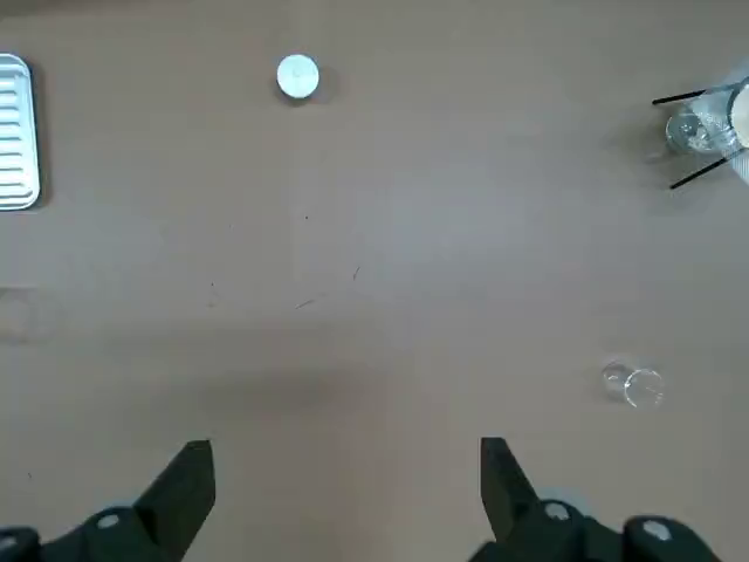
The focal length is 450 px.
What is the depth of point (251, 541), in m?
0.62
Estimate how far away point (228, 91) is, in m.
0.60
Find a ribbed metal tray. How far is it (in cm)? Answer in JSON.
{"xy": [19, 158], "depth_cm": 59.9}
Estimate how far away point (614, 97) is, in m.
0.61
